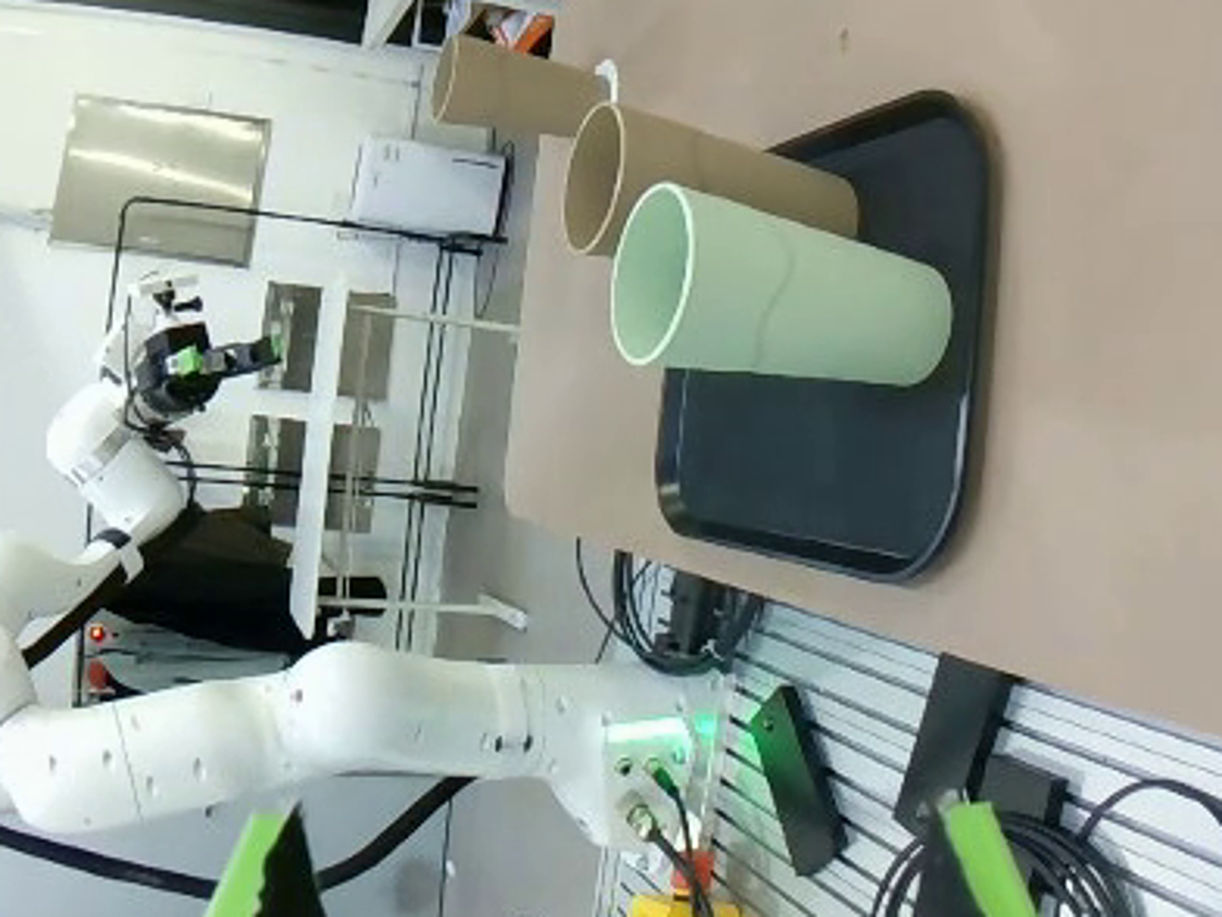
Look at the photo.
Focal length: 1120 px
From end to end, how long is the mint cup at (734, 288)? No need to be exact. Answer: 171 mm
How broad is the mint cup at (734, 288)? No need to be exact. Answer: 73 mm
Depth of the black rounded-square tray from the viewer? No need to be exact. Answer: 629 mm
